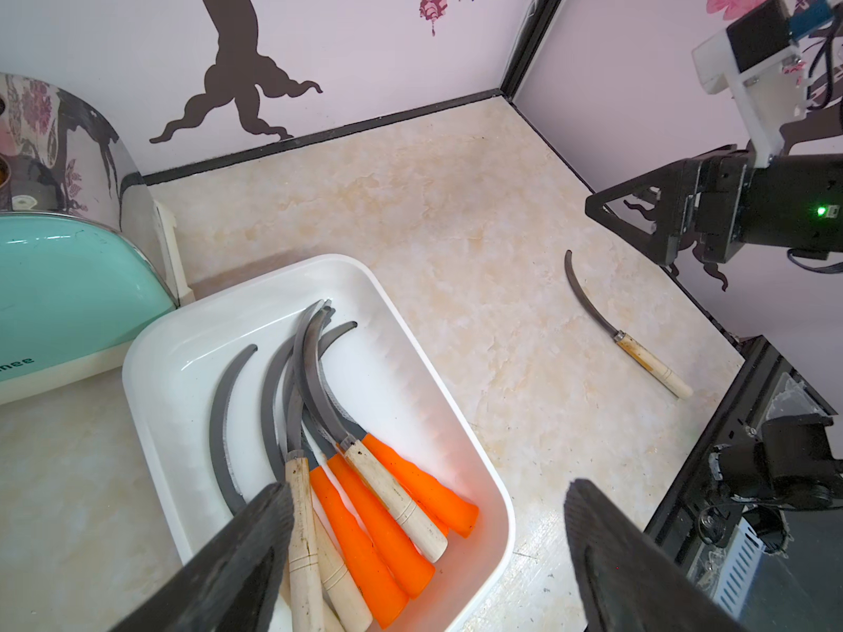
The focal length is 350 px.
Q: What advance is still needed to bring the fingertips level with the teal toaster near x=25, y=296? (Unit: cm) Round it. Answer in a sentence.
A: Counting only the direction the gripper points, the teal toaster near x=25, y=296 is ahead of the jaw tips by 16 centimeters.
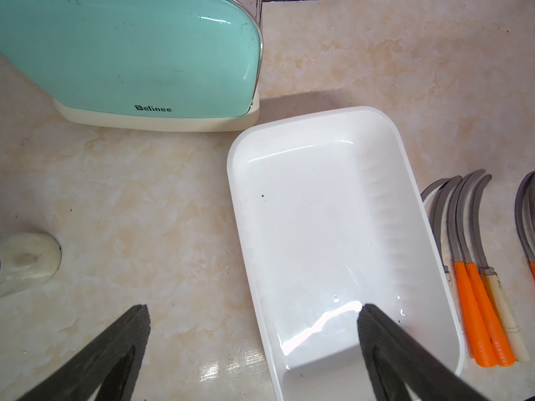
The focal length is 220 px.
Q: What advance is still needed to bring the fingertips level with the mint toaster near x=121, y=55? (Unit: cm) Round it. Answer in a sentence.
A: Counting only the direction the gripper points, the mint toaster near x=121, y=55 is ahead of the jaw tips by 17 centimeters.
